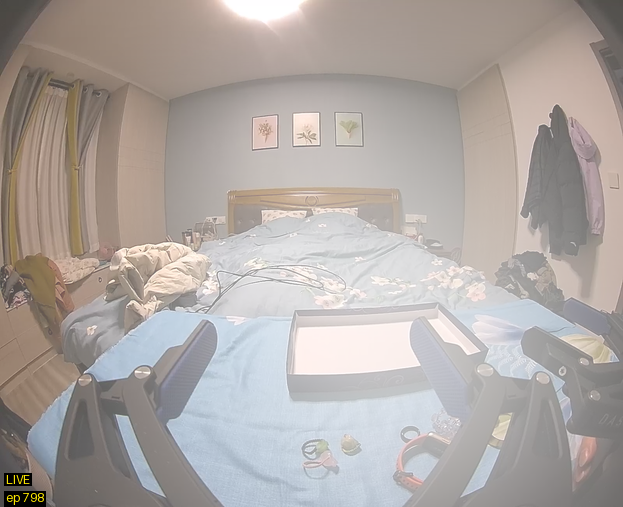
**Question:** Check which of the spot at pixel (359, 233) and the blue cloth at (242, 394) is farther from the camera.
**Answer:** The spot at pixel (359, 233)

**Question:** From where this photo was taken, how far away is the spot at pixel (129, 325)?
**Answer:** 0.54 metres

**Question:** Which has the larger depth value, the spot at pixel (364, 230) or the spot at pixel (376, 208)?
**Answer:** The spot at pixel (376, 208)

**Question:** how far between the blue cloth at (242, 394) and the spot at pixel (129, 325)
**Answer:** 0.54 metres

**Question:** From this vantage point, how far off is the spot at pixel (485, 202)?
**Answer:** 1.93 metres

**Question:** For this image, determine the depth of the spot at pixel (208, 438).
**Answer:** 0.18 metres

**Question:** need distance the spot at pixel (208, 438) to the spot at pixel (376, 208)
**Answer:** 2.38 metres

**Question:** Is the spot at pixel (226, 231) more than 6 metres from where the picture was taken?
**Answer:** No

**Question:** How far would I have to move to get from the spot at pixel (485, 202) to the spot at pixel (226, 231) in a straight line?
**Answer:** 2.79 metres

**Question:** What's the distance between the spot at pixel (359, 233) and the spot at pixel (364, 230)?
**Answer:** 0.12 metres

